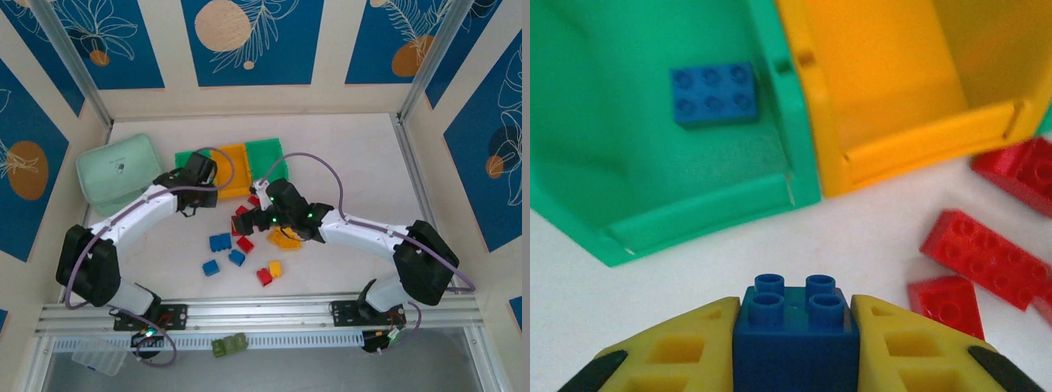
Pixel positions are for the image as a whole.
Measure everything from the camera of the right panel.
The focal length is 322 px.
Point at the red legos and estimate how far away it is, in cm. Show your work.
Pixel: (983, 253)
Edge pixels: (974, 281), (1000, 235)
Apparent size = sqrt((1000 - 974)^2 + (281 - 235)^2) = 53 px
True size ≈ 3.1 cm
Distance from the camera = focal length * true size / apparent size = 322 * 3.1 / 53 = 18.8 cm
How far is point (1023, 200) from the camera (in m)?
0.199
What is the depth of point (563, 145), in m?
0.147
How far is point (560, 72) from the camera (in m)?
0.161
